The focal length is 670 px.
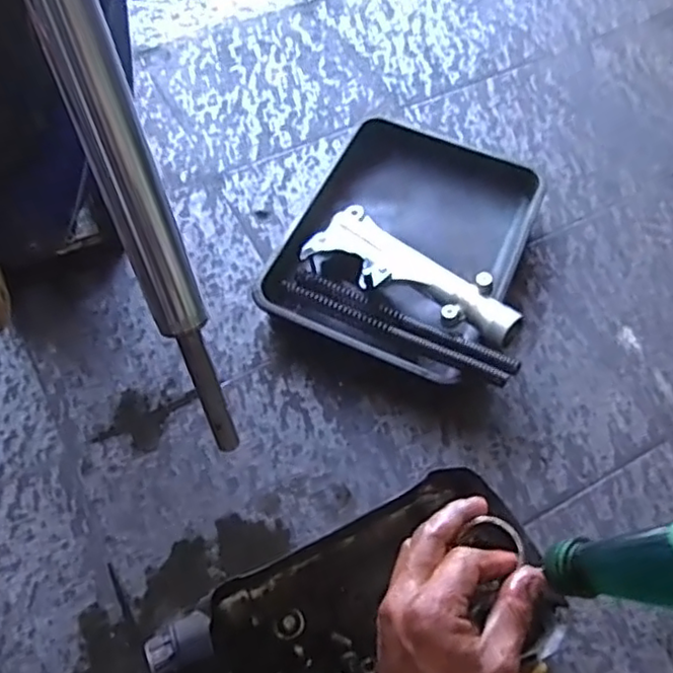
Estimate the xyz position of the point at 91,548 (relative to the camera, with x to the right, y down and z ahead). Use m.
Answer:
(-0.243, 0.211, 0.665)

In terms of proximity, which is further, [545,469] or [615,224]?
[615,224]

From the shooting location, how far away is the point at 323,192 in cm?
87.8

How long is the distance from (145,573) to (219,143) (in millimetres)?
588

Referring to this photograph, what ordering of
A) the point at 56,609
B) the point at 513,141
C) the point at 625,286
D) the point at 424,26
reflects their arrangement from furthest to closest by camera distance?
1. the point at 424,26
2. the point at 513,141
3. the point at 625,286
4. the point at 56,609

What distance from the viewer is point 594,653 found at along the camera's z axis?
25.06 inches

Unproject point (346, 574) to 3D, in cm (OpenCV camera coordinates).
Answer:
(0.9, 23.3, 65.5)

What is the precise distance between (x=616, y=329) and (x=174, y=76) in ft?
2.407

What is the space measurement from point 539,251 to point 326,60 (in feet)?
1.521

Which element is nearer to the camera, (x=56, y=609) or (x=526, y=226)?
(x=56, y=609)

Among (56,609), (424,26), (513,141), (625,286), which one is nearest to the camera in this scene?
(56,609)

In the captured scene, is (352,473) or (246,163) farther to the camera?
(246,163)

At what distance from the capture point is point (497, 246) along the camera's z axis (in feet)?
2.781

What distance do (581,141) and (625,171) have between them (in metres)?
0.080

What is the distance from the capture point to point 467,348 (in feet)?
2.396

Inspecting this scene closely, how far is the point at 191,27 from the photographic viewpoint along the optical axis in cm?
108.0

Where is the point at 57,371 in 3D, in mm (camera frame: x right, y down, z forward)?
(-319, 40, 765)

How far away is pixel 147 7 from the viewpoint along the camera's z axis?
3.619ft

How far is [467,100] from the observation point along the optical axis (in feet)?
3.346

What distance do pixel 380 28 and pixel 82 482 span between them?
0.839 m

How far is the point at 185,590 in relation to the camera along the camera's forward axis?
2.139ft

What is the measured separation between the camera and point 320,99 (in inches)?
39.78

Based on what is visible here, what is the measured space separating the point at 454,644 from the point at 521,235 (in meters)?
0.607
